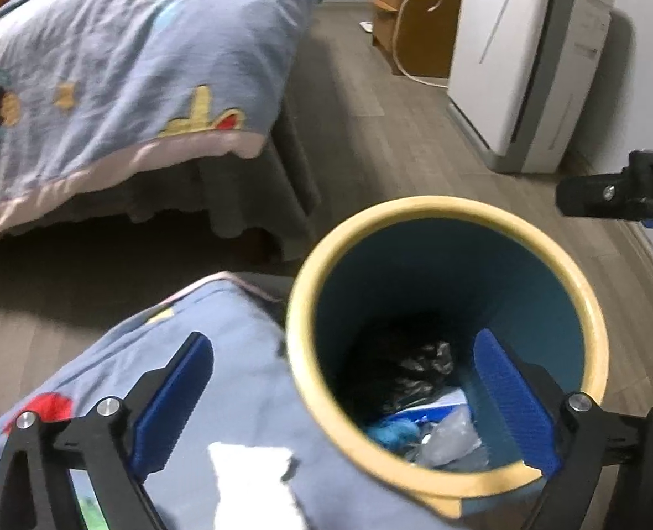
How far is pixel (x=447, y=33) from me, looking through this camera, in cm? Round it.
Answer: It's roughly 99 centimetres from the lens.
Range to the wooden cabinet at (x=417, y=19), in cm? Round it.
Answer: Close to 96 centimetres.
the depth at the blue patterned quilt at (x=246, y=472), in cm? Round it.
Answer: It's 19 centimetres away.
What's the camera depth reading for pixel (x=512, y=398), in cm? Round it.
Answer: It's 8 centimetres away.
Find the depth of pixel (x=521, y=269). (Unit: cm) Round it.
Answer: About 30 centimetres from the camera.
